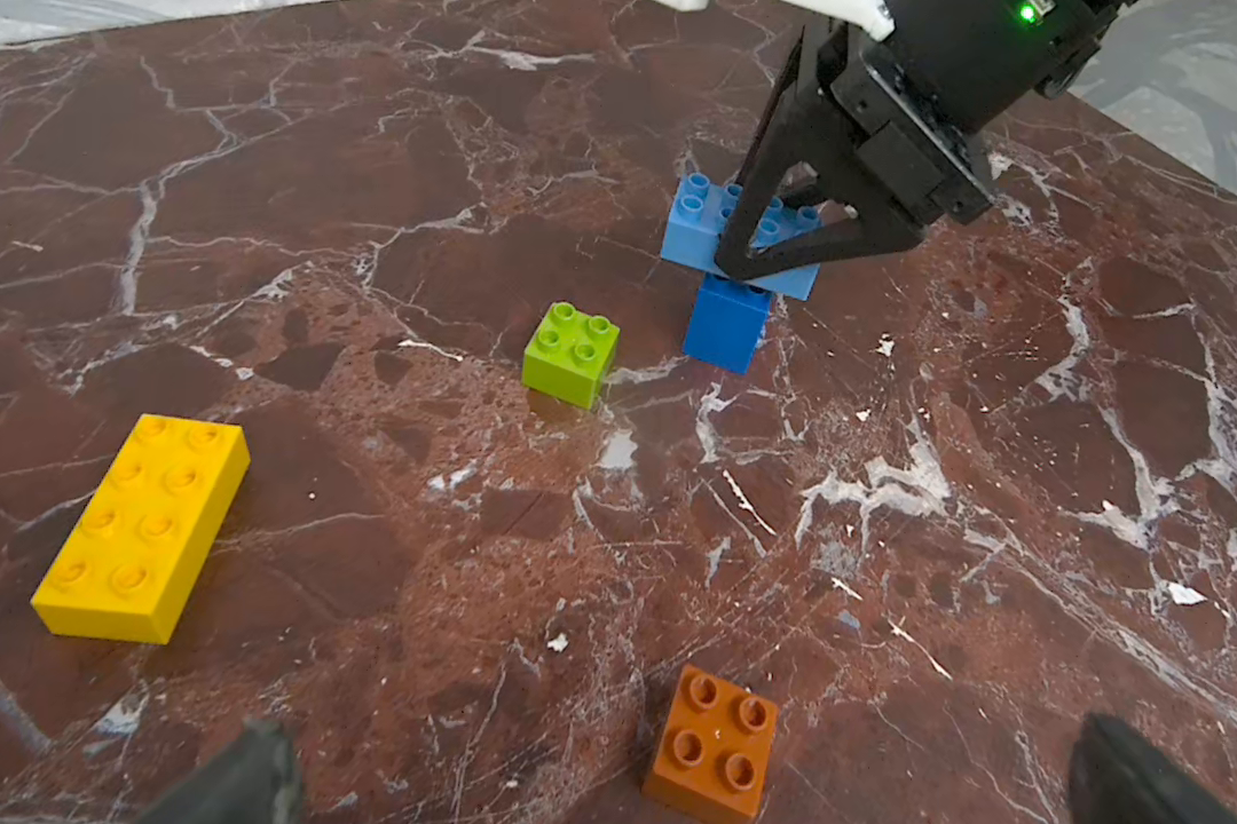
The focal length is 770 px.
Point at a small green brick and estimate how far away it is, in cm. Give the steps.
Position in the image: (569, 353)
Endpoints: (553, 396), (585, 314)
Size in the image = sqrt((585 - 553)^2 + (396 - 314)^2) = 88 px
True size ≈ 3.6 cm
Distance = focal length * true size / size in the image = 770 * 3.6 / 88 = 31.5 cm
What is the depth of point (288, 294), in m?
0.334
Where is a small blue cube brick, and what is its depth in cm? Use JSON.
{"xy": [726, 326], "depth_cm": 34.5}
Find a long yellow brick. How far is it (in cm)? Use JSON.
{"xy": [142, 524], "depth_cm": 23.5}
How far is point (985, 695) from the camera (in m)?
0.279
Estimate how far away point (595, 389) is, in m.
0.325
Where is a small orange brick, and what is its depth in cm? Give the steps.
Position in the image: (710, 749)
Endpoints: (662, 734), (769, 766)
Size in the image = sqrt((769 - 662)^2 + (766 - 734)^2) = 112 px
True size ≈ 3.4 cm
Distance = focal length * true size / size in the image = 770 * 3.4 / 112 = 23.4 cm
